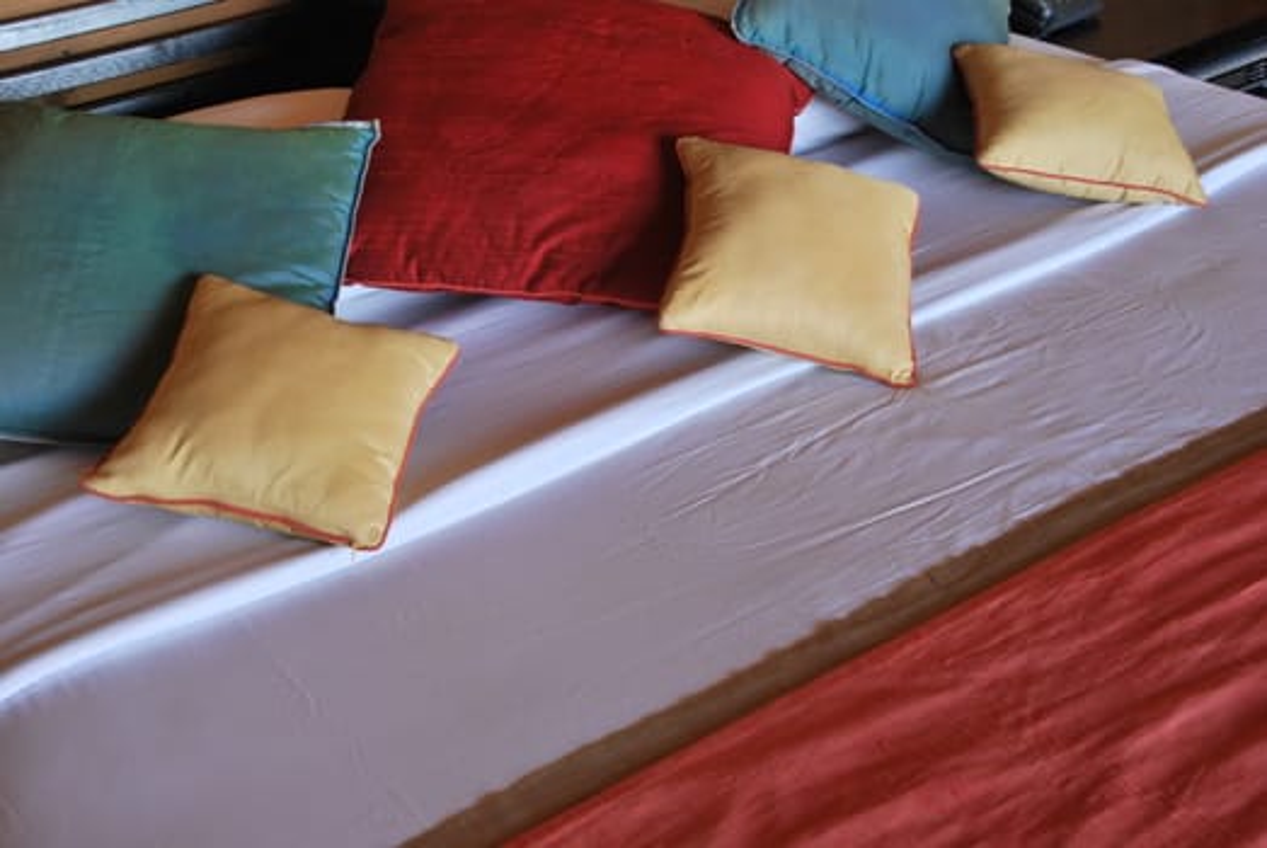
[INFO] the spot at (1214,410) camera range: 2.3 meters
[INFO] farther one between the spot at (1253,132) and the gold pillow at (277,417): The spot at (1253,132)
[INFO] sensor-to-spot at (602,369) distance: 2.4 meters
[INFO] the spot at (1207,451) depth estimate: 2.2 meters
